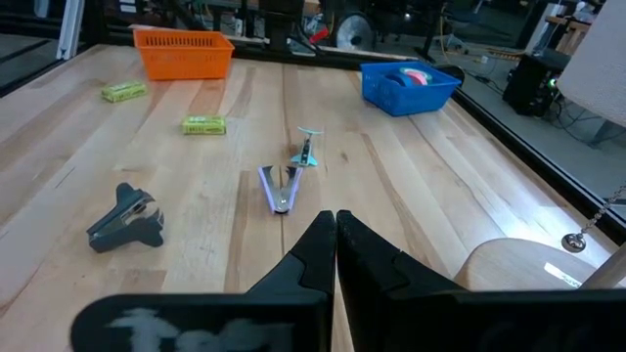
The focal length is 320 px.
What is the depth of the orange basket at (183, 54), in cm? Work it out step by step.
Physical size: about 13.9 cm
Opposite edges: (141, 54), (231, 54)
Size in the image = 231 - 141 = 90 px
Depth = focal length * physical size / size in the image = 320 * 13.9 / 90 = 49.4 cm
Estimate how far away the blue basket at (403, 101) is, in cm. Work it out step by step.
Physical size: about 15.8 cm
Opposite edges: (362, 91), (456, 86)
Size in the image = sqrt((456 - 362)^2 + (91 - 86)^2) = 94 px
Depth = focal length * physical size / size in the image = 320 * 15.8 / 94 = 53.8 cm
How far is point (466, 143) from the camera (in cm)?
48.4
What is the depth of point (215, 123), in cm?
40.6
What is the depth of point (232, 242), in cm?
27.0
